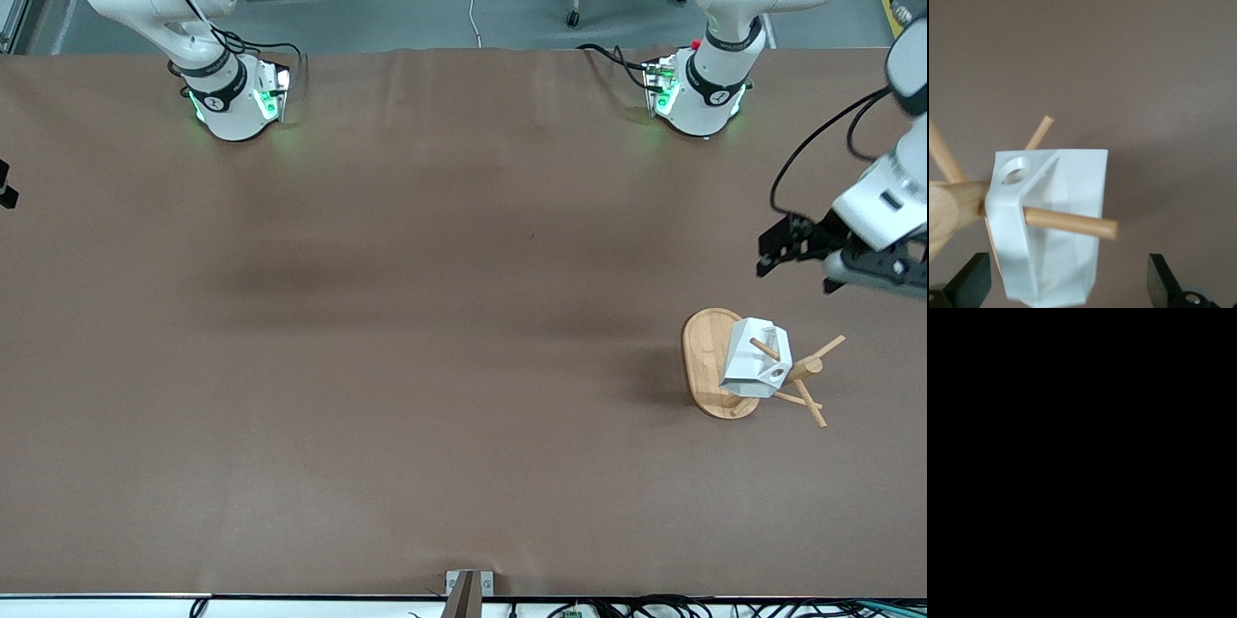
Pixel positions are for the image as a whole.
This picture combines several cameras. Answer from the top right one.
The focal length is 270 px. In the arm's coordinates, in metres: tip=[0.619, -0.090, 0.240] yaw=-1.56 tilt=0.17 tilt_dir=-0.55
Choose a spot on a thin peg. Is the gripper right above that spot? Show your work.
Thin peg: pixel (1070, 222)
Going straight down, the gripper lands at: (1068, 267)
Offset right in the picture ≈ 0.000 m
Offset up in the picture ≈ 0.033 m
Picture right, in the arm's axes = (cos(yaw), sin(yaw)) = (cos(-1.56), sin(-1.56)) = (0.011, -1.000)
Picture up, in the arm's axes = (-sin(yaw), cos(yaw)) = (1.000, 0.011)
Move = offset right · picture right + offset up · picture up = 0.000 · (0.011, -1.000) + 0.033 · (1.000, 0.011) = (0.033, 0.000) m
New position = tip + move = (0.619, -0.090) + (0.033, 0.000) = (0.652, -0.090) m
Length of the move = √(0.033² + 0.000²) = 0.033 m
Lined up (within 0.02 m)? 0.033 ≥ 0.02, so no
